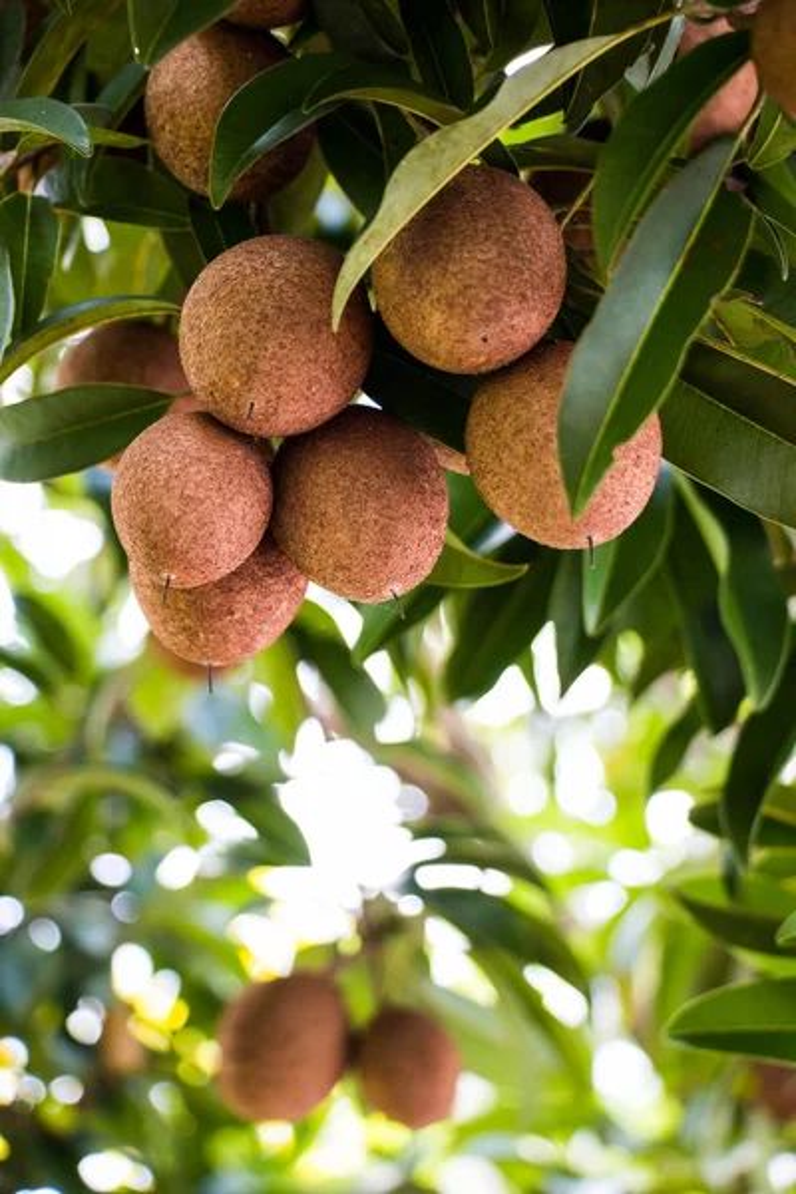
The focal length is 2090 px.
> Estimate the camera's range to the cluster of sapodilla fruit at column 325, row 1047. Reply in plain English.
The camera is separated from the cluster of sapodilla fruit at column 325, row 1047 by 1133 millimetres.
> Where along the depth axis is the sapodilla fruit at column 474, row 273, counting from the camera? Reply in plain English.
Relative to the camera, the sapodilla fruit at column 474, row 273 sits at a depth of 643 millimetres.
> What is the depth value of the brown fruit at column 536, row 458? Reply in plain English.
The brown fruit at column 536, row 458 has a depth from the camera of 648 millimetres.
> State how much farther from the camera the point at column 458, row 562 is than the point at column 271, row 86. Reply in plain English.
Relative to the point at column 271, row 86, the point at column 458, row 562 is further back by 141 millimetres.
